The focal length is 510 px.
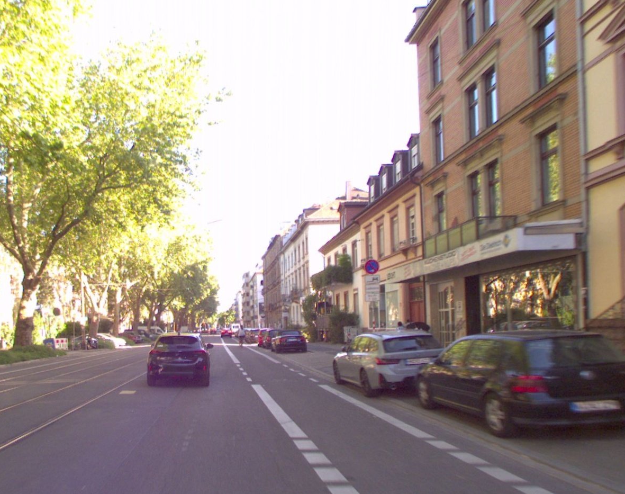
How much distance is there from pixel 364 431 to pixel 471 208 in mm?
15981

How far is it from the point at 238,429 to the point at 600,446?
443 cm

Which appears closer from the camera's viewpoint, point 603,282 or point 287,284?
point 603,282

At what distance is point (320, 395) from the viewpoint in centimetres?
1169

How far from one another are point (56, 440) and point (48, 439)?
16cm

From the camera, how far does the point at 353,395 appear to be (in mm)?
12087

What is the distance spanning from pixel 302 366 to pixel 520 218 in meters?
9.26

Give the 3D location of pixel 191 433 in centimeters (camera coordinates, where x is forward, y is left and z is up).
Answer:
(686, 171, -260)

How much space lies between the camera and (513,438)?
729 cm

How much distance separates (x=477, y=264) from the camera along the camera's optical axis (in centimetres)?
2128

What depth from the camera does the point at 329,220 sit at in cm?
5478

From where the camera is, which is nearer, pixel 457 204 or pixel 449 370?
pixel 449 370

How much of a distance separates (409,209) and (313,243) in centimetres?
2653

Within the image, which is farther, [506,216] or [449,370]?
[506,216]

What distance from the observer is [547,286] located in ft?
76.0

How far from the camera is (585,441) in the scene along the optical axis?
703 centimetres

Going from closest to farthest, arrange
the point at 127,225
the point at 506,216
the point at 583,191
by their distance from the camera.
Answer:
the point at 583,191, the point at 506,216, the point at 127,225

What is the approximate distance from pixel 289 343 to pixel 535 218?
1578 centimetres

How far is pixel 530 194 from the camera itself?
1843 centimetres

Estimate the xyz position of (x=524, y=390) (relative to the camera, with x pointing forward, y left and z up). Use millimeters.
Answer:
(7106, -2588, -1836)

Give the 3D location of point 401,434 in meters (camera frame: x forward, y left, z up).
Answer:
(7.46, -1.21, -2.64)

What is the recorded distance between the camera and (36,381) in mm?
13757

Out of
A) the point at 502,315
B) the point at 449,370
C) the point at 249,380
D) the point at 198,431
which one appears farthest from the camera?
the point at 502,315
